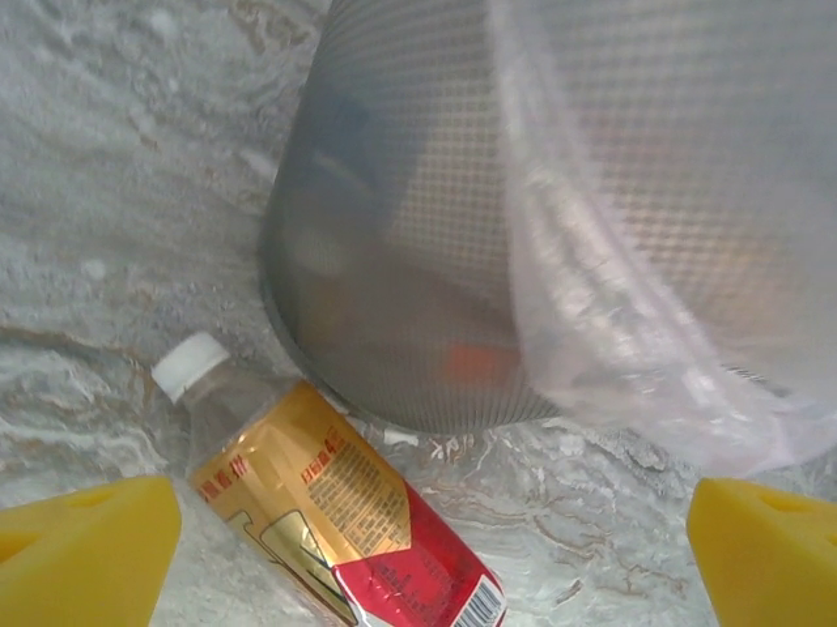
Q: With x growing to the right, is centre_x minus the bottle near (280, 464)'s x greater than zero?
A) no
B) yes
A: B) yes
Q: After turning this image 90 degrees to the left, is the white cap near (199, 353) in the top or bottom half?
A) bottom
B) top
A: A) bottom
